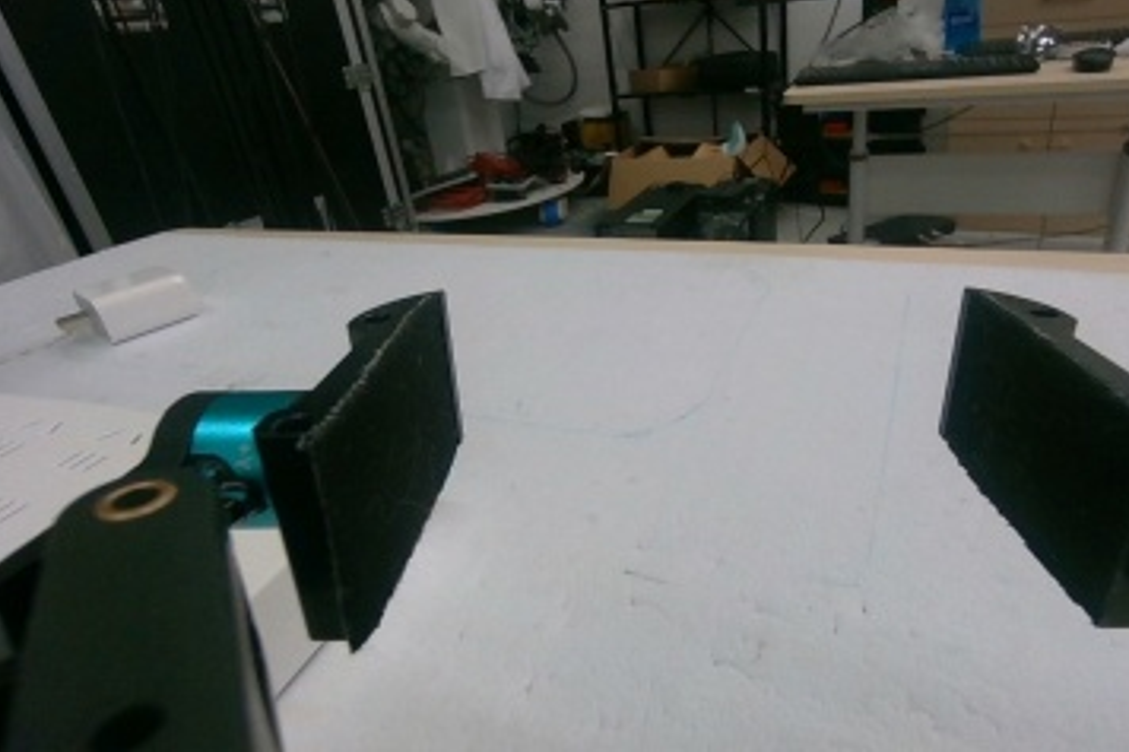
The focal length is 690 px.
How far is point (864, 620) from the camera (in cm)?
17.6
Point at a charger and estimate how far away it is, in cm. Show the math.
Position in the image: (144, 299)
Opposite edges: (63, 328), (189, 286)
Span in pixels = sqrt((189 - 63)^2 + (328 - 286)^2) = 133 px
True span ≈ 7.9 cm
Depth = focal length * true span / span in pixels = 690 * 7.9 / 133 = 41.0 cm
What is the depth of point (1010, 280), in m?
0.35
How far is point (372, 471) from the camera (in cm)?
8.1
